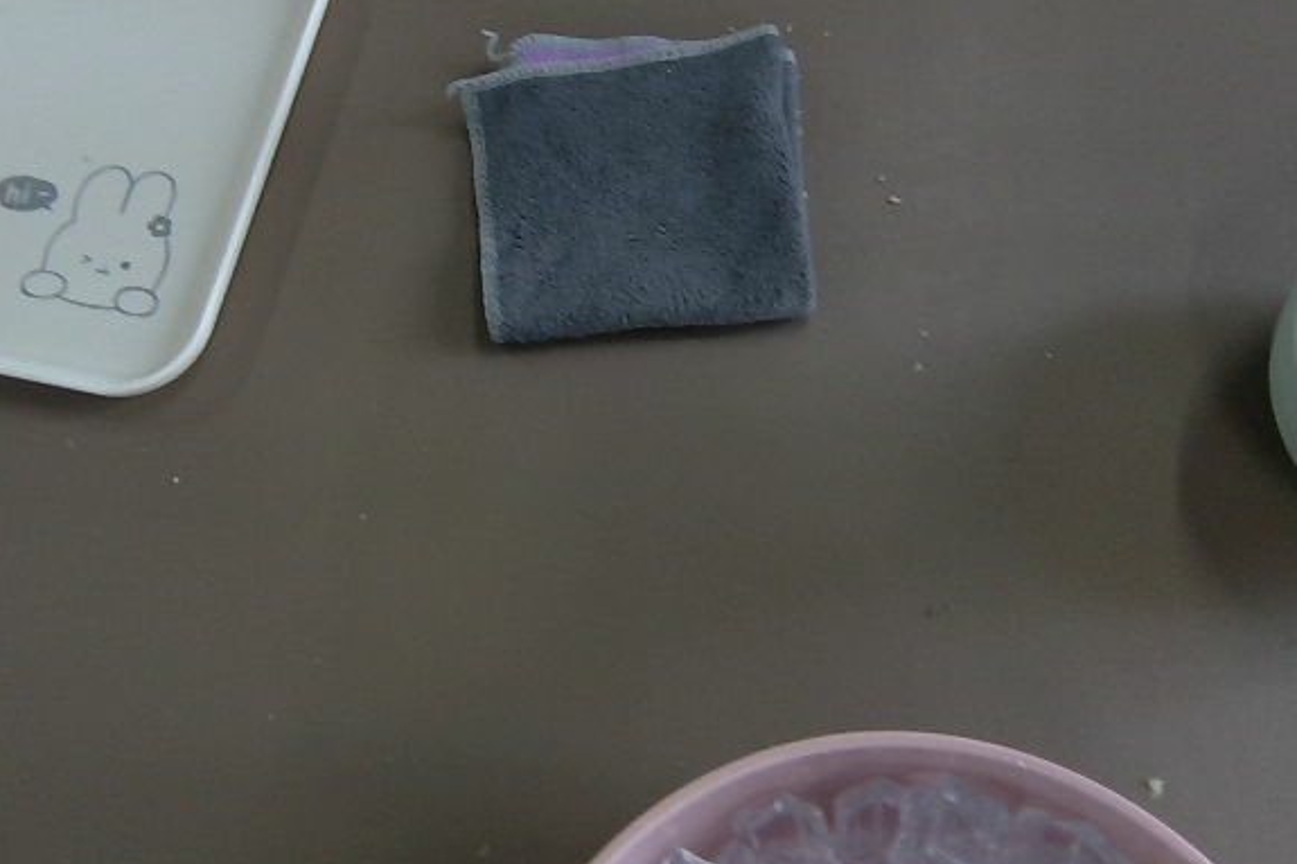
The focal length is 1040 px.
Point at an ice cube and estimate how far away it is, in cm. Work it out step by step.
Position in the image: (953, 826)
Endpoints: (900, 821), (1002, 848)
Apparent size = √((1002 − 900)² + (848 − 821)²) = 106 px
Actual size ≈ 2.6 cm
Depth = focal length × actual size / apparent size = 1040 × 2.6 / 106 = 25.5 cm
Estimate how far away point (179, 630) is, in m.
0.376
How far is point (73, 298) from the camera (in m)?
0.419
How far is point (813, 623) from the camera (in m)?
0.358
